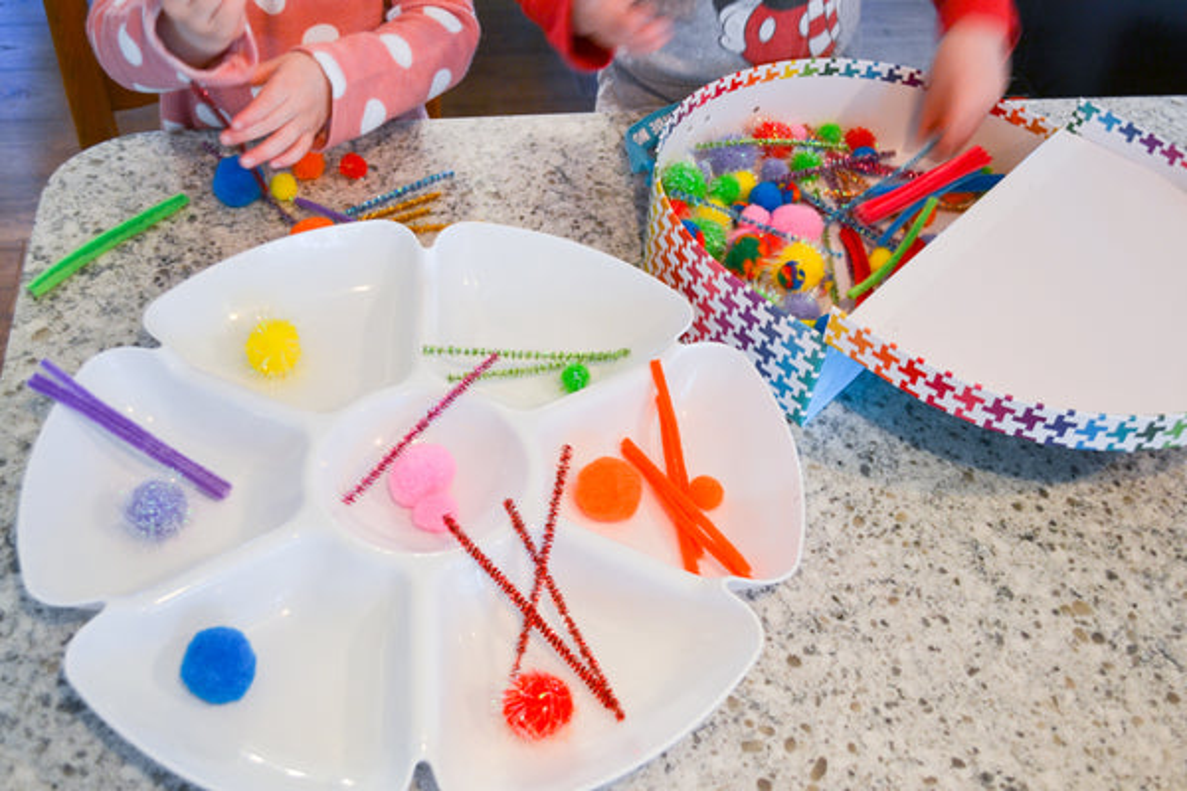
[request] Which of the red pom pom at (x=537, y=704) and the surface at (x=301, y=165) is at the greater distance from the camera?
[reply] The surface at (x=301, y=165).
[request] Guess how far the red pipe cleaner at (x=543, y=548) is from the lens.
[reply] 57 cm.
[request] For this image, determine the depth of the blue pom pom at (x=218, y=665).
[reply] 52 cm.
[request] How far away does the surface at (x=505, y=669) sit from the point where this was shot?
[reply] 55 cm.
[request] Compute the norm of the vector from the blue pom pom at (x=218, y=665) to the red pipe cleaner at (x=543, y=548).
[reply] 13 cm.
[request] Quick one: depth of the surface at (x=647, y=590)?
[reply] 56 cm.
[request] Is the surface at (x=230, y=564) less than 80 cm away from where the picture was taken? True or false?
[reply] True.
